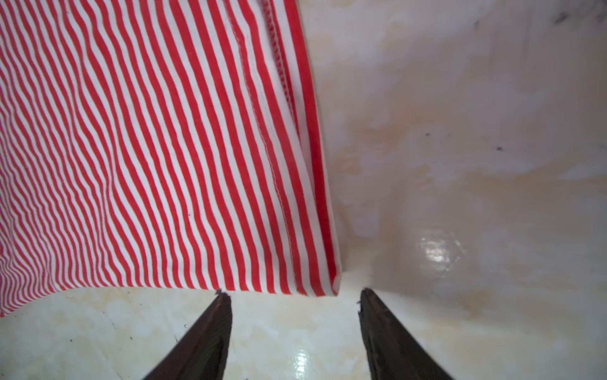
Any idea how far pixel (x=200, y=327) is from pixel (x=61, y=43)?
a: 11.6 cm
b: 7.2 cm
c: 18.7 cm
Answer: c: 18.7 cm
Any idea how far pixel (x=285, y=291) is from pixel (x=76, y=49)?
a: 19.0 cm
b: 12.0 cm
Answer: a: 19.0 cm
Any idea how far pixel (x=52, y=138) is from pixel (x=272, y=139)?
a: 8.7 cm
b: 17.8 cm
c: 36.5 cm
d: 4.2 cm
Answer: b: 17.8 cm
